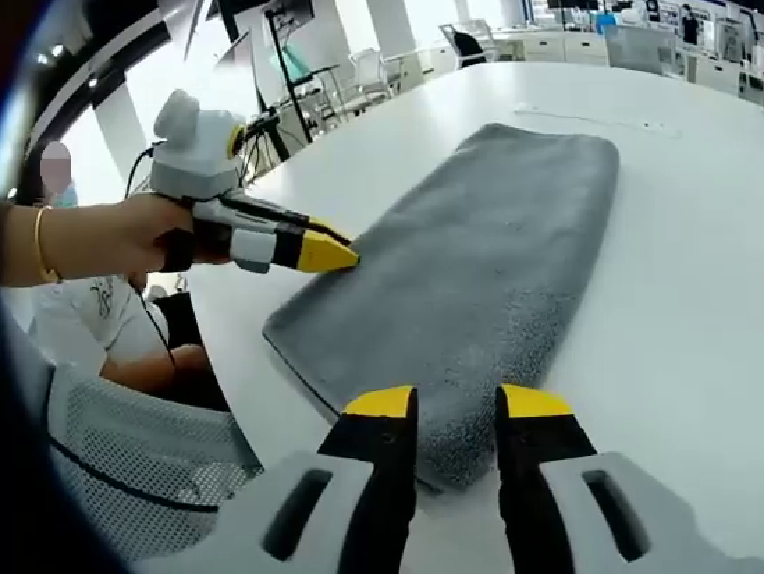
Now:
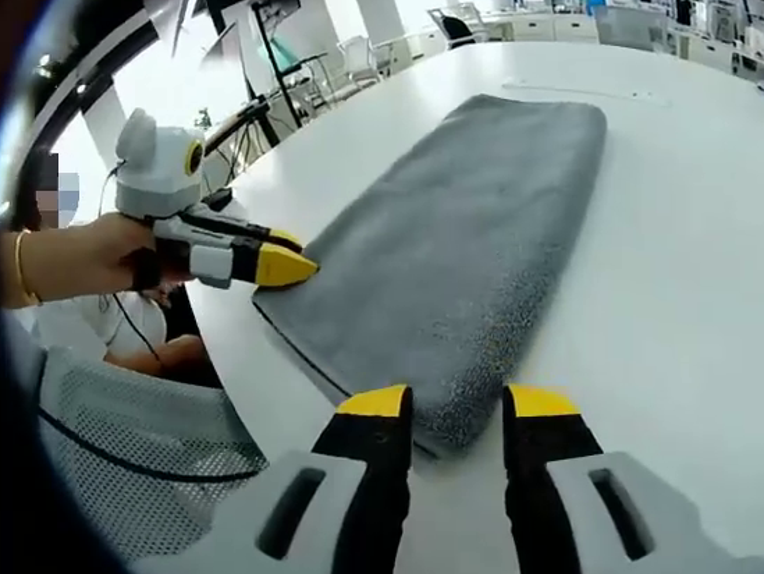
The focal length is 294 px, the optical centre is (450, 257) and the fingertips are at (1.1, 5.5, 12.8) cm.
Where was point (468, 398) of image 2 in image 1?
[477, 444]
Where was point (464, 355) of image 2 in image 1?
[474, 403]
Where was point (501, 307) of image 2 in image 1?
[512, 356]
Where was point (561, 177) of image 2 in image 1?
[575, 217]
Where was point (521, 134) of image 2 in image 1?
[534, 169]
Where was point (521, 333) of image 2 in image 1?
[529, 378]
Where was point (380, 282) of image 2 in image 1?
[391, 321]
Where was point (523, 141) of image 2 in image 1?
[537, 176]
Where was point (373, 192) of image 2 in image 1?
[384, 224]
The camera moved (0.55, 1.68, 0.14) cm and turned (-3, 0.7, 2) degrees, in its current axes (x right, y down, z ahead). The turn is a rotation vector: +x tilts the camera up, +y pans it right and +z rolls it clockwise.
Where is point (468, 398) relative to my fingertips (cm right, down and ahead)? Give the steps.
In image 1: (477, 444)
Lens distortion: too large to triangulate
Depth: about 12.5 cm
Right of the camera: about 0.8 cm
Down from the camera: about 6.6 cm
From the fingertips = (right, down, depth) - fingertips = (0.8, 6.6, 12.5) - (1.1, 5.5, 12.8) = (-0.3, 1.1, -0.3) cm
Would closing now pinch that exact spot? maybe
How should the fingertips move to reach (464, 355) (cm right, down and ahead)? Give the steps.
In image 1: (474, 403)
Lens distortion: too large to triangulate
Depth: about 13.8 cm
Right of the camera: about 0.7 cm
Down from the camera: about 4.8 cm
From the fingertips = (right, down, depth) - fingertips = (0.7, 4.8, 13.8) - (1.1, 5.5, 12.8) = (-0.4, -0.7, 1.0) cm
Would closing now pinch that exact spot? maybe
